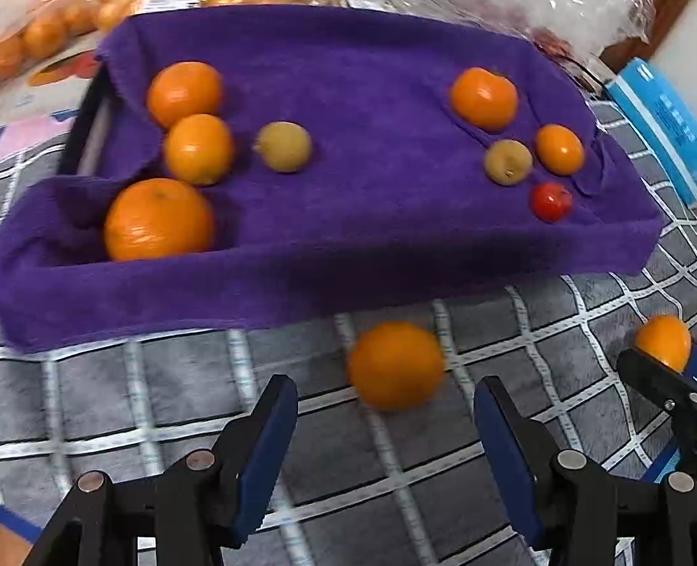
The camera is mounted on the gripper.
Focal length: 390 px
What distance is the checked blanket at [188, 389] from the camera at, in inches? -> 5.2 in
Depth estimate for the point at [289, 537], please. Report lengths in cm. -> 11.2 cm
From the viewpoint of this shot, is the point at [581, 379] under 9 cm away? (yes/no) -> No
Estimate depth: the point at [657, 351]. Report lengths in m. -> 0.141 m
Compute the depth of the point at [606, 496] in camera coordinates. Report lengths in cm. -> 5.6 cm
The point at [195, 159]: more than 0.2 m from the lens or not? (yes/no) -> No
